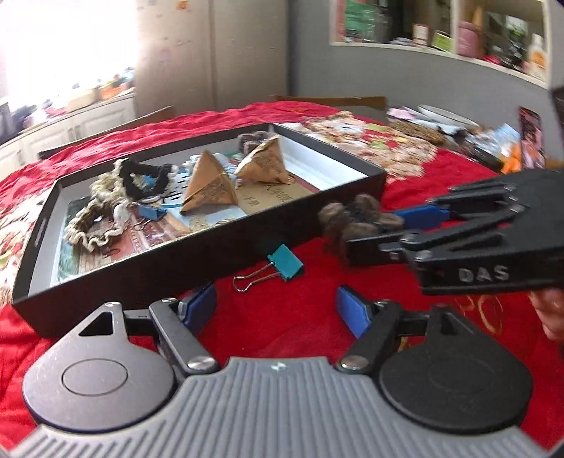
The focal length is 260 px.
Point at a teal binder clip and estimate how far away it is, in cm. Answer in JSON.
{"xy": [282, 260], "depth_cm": 18.4}
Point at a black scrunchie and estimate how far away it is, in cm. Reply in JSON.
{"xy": [130, 166], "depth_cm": 23.9}
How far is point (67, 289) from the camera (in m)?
0.11
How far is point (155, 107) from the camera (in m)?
1.18
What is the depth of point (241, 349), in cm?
13.0
